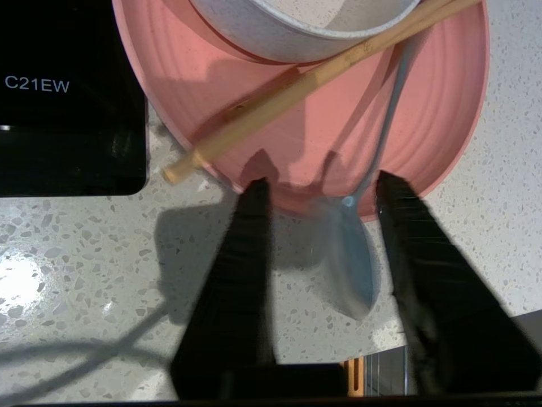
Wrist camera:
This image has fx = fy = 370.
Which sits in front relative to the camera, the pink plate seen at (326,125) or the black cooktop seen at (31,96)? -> The closer one is the black cooktop.
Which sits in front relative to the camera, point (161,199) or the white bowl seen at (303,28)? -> The closer one is the white bowl seen at (303,28).
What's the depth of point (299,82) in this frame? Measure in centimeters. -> The camera is 17.3 centimeters from point (299,82).
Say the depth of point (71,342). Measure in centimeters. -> Estimated at 16.8 centimeters.
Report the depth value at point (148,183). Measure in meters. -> 0.180 meters or so.
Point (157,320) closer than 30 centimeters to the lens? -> yes
